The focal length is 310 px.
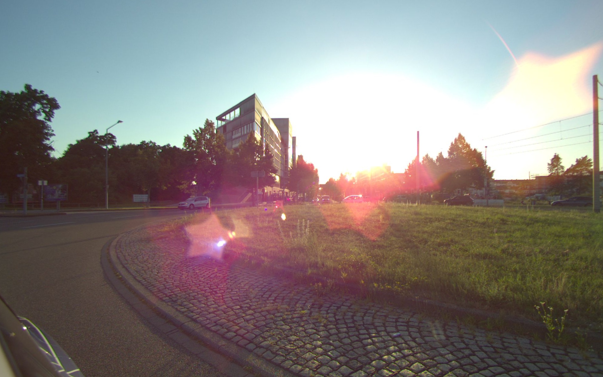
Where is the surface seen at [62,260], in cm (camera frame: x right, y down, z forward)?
(-538, 158, 699)

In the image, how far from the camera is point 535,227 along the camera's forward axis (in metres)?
10.2

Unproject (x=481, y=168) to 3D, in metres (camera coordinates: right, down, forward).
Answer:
(37.49, -4.14, 66.04)

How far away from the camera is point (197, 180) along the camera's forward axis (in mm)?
45894

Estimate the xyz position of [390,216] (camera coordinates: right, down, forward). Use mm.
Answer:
(4075, 1241, 14478)

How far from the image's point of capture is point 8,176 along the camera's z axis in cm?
3860

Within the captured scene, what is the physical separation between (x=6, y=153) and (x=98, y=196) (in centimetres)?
1411

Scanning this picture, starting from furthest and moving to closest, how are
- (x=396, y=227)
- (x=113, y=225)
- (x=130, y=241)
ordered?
(x=113, y=225)
(x=396, y=227)
(x=130, y=241)

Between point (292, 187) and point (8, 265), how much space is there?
72962 millimetres

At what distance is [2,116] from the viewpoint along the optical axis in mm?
37667

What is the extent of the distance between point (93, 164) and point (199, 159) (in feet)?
94.0

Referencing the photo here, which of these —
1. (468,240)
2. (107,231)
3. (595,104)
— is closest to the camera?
(468,240)

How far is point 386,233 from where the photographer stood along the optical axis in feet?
29.3

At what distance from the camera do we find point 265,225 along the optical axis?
11104 mm

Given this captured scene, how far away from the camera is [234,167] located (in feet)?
164

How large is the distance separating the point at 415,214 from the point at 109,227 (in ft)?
47.9

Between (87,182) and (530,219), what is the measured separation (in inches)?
2347

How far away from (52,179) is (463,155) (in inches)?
2991

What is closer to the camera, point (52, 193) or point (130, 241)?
point (130, 241)

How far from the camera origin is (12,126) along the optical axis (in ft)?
119

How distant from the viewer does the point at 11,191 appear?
128 feet

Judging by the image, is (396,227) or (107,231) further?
(107,231)

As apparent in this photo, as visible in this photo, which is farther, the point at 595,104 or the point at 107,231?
the point at 595,104
